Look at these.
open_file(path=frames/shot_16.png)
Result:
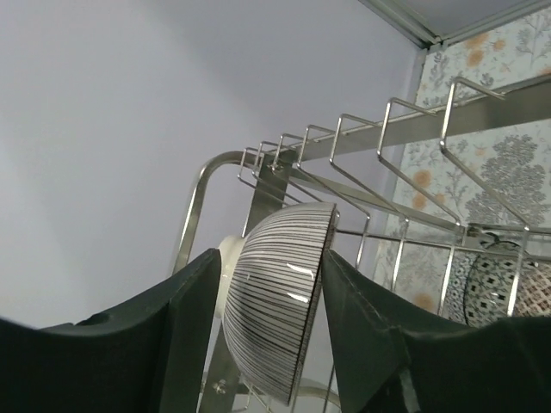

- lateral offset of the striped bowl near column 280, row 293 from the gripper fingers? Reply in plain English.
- Estimate: 5 mm right.
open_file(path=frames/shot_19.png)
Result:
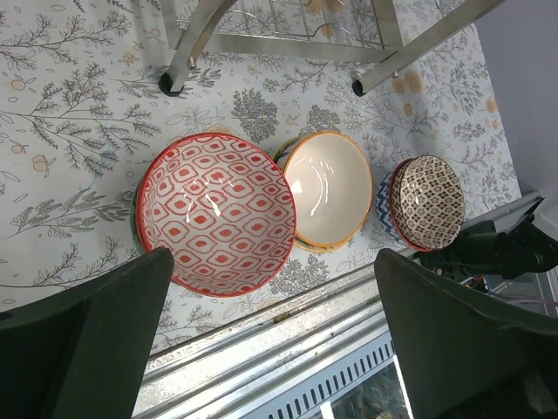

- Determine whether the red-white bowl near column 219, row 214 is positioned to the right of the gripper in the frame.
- No.
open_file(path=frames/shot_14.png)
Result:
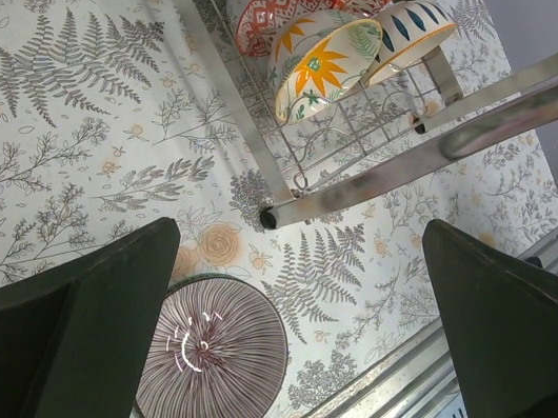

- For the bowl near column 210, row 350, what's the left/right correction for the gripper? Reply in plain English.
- Around 76 mm left.
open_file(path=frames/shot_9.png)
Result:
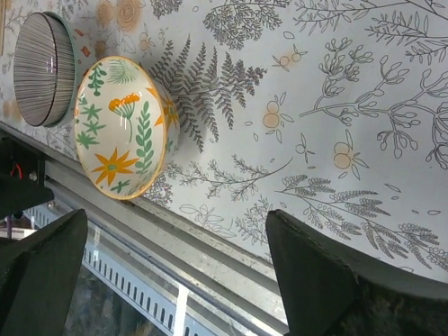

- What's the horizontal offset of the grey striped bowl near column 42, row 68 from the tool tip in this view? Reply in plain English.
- Should be 158 mm left.
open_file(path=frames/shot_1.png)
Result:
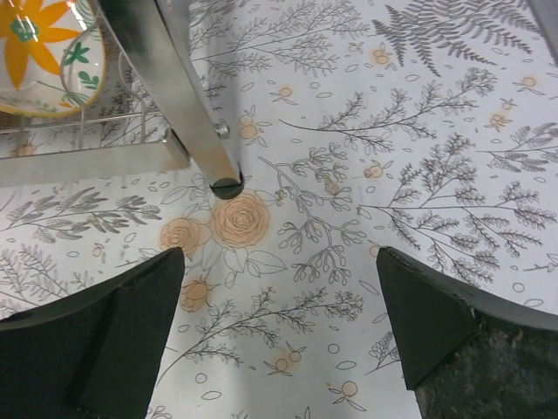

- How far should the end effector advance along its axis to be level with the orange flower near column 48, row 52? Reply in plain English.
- It's 142 mm.
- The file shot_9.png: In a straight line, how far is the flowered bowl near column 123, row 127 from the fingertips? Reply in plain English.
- About 219 mm from the flowered bowl near column 123, row 127.
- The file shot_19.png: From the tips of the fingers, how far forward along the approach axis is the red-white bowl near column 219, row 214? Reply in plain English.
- About 104 mm, forward only.
